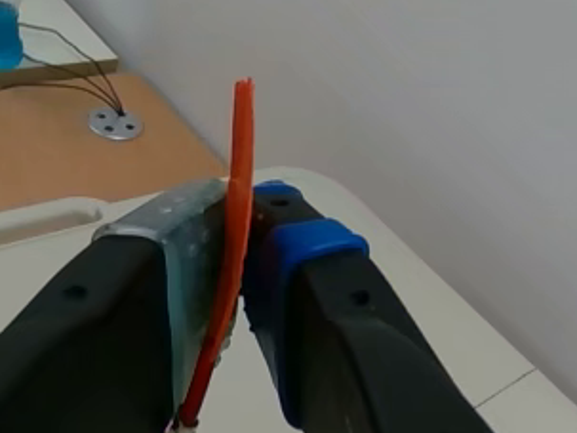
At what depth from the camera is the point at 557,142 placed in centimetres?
65.7

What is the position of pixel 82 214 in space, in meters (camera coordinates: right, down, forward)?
(-0.152, -0.002, 0.556)

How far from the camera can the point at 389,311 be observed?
8.9cm

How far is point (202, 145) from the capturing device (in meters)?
1.042

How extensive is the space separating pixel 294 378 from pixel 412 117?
2.263ft

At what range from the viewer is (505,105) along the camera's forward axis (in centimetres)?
68.7

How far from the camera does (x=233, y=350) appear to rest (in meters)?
0.499

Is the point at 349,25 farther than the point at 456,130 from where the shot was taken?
Yes

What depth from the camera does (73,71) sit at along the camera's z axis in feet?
3.553

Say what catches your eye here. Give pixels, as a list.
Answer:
- orange handle [242,151]

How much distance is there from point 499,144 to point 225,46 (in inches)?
16.40

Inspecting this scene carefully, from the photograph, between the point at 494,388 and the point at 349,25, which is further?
the point at 349,25

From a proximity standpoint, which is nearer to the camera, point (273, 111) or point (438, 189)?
point (438, 189)

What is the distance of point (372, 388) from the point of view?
74 millimetres

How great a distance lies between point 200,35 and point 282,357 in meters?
0.938

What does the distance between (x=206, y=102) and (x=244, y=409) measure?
63.1 cm

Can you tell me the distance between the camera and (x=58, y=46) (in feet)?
3.620

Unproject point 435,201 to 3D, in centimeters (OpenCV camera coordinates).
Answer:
(15.3, -1.6, 77.7)
